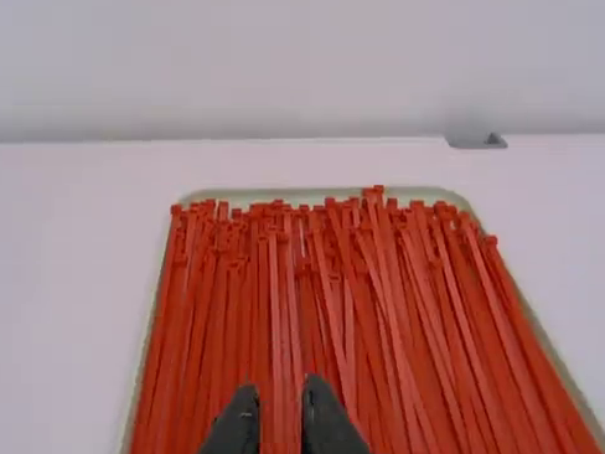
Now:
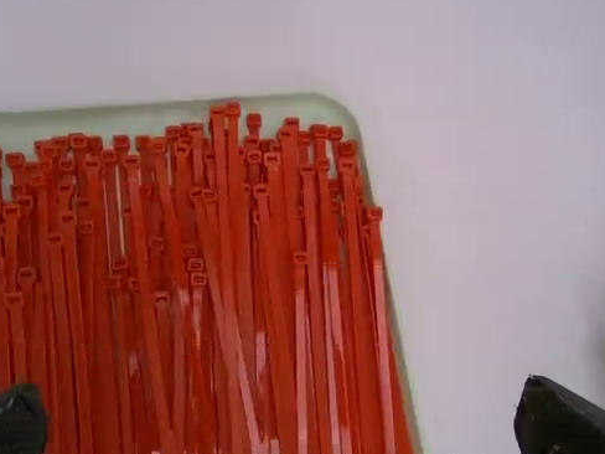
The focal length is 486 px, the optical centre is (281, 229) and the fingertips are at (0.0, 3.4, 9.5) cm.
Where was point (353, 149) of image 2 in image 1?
[466, 214]
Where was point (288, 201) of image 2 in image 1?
[423, 235]
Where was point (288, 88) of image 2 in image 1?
[414, 185]
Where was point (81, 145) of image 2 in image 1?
[279, 205]
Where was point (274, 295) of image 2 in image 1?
[420, 281]
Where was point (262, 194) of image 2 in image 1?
[404, 229]
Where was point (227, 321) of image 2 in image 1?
[385, 292]
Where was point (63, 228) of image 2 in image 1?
[268, 233]
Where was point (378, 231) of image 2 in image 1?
[496, 249]
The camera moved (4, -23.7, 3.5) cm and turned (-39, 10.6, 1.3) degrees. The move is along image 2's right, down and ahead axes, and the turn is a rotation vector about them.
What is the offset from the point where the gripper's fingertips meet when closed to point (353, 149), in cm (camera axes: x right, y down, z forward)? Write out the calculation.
Match in image 1: (466, 214)
Lens distortion: small
Corrected for the turn = (466, 214) rotated by (39, -10.6, -1.3) degrees = (401, -181)
Shift in y = -181 − 149 = -330 px
Pixels from centre = -181 − 229 = -410 px
Depth = (focal length × move down − pixels from centre × move ahead) / shift = (486 × (-23.7) − (-410) × 3.5) / (-330) = (-11518.2 − (-1435)) / (-330) = -10083.2 / (-330) = 30.6 cm
Right of the camera = (x − centre x) × depth / focal length = (353 − 281) × 30.6 / 486 = 4.5 cm
Down from the camera = (y − centre y) × depth / focal length = (149 − 229) × 30.6 / 486 = -5.0 cm
Offset = (right, down, depth) − fingertips = (4.5, -5.0, 30.6) − (0.0, 3.4, 9.5) = (4.5, -8.4, 21.1) cm
Between the fingers? no
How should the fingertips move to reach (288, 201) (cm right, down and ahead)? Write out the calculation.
Match in image 1: (423, 235)
Lens distortion: small
Corrected for the turn = (423, 235) rotated by (39, -10.6, -1.3) degrees = (346, -151)
Shift in y = -151 − 201 = -352 px
Pixels from centre = -151 − 229 = -380 px
Depth = (focal length × move down − pixels from centre × move ahead) / shift = (486 × (-23.7) − (-380) × 3.5) / (-352) = (-11518.2 − (-1330)) / (-352) = -10188.2 / (-352) = 28.9 cm
Right of the camera = (x − centre x) × depth / focal length = (288 − 281) × 28.9 / 486 = 0.4 cm
Down from the camera = (y − centre y) × depth / focal length = (201 − 229) × 28.9 / 486 = -1.7 cm
Offset = (right, down, depth) − fingertips = (0.4, -1.7, 28.9) − (0.0, 3.4, 9.5) = (0.4, -5.1, 19.4) cm
Between the fingers? no
